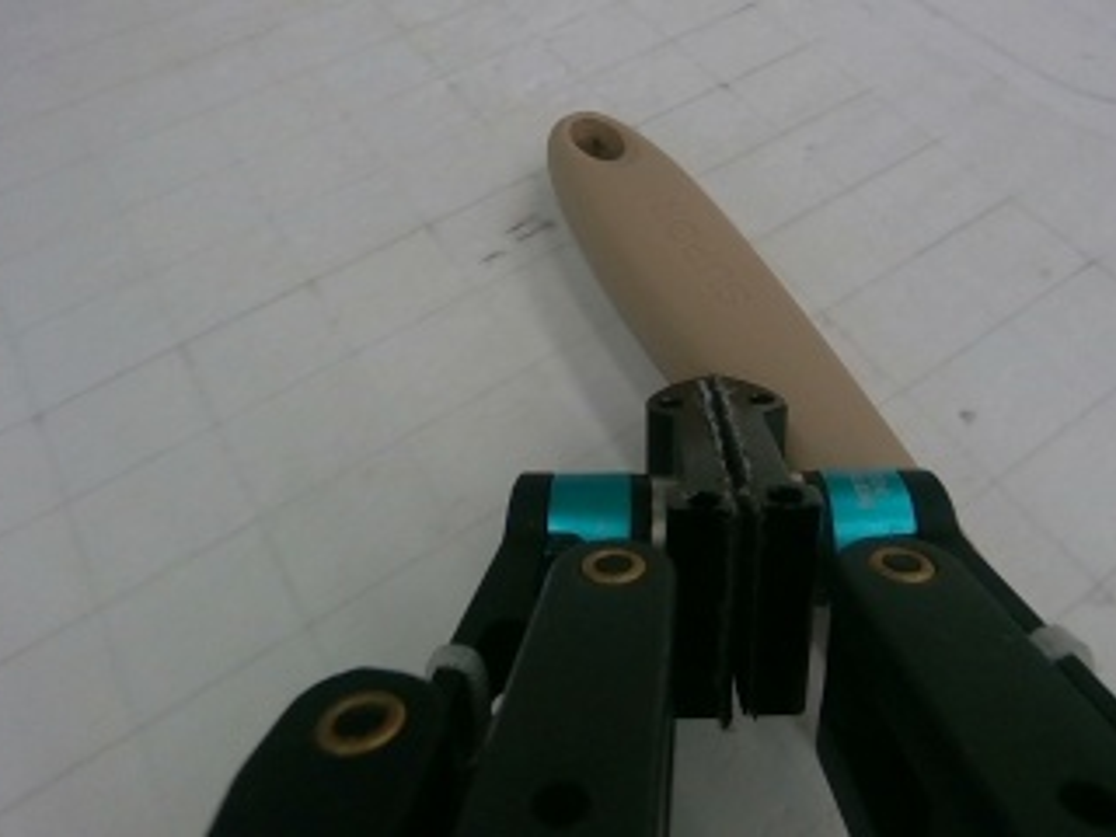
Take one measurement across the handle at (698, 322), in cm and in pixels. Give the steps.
Physical size ≈ 2.0 cm
Edge pixels: (653, 357), (769, 268)
Size in pixels = √((769 − 653)² + (357 − 268)²) = 146 px
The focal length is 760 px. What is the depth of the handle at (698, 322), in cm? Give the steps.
Depth = focal length × physical size ÷ size in pixels = 760 × 2.0 ÷ 146 = 10.4 cm
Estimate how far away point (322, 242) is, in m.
0.141
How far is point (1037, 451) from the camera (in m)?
0.116
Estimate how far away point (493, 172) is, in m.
0.150
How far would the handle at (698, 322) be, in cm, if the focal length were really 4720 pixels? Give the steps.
Depth = focal length × physical size ÷ size in pixels = 4720 × 2.0 ÷ 146 = 64.7 cm
